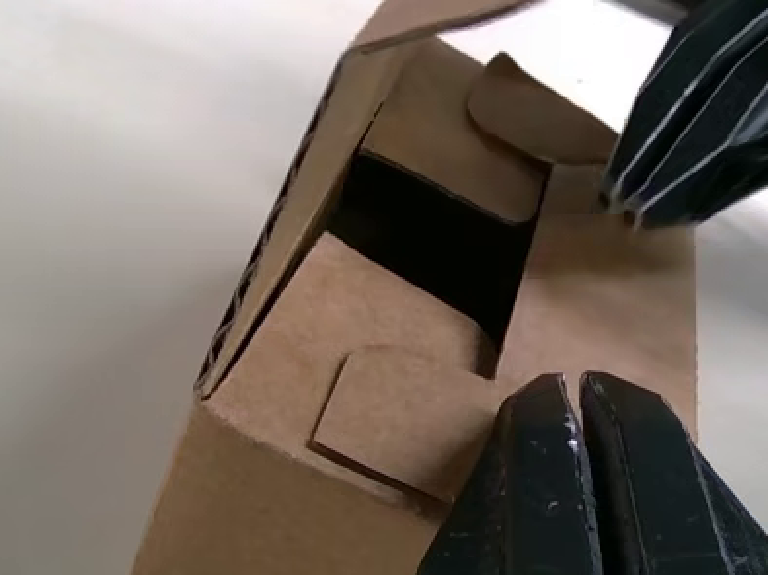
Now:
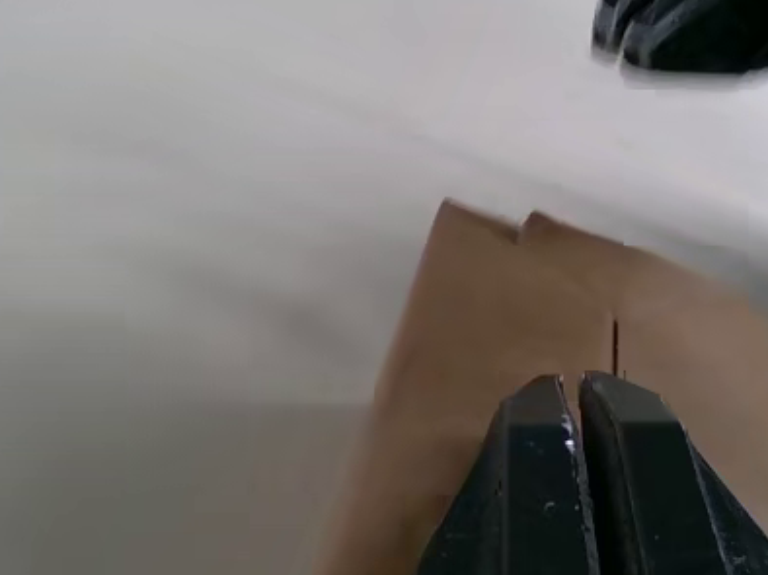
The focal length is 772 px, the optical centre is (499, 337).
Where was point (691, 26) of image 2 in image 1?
on the gripper
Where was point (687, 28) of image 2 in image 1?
on the gripper
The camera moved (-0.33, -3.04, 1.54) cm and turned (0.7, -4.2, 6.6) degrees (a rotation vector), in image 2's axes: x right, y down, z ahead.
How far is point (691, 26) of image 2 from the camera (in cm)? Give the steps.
Same point in image 1: it moves with the camera, so can't triangulate
Depth ≈ 9.5 cm
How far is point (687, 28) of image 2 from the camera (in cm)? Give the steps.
Same point in image 1: it moves with the camera, so can't triangulate
Depth ≈ 9.5 cm
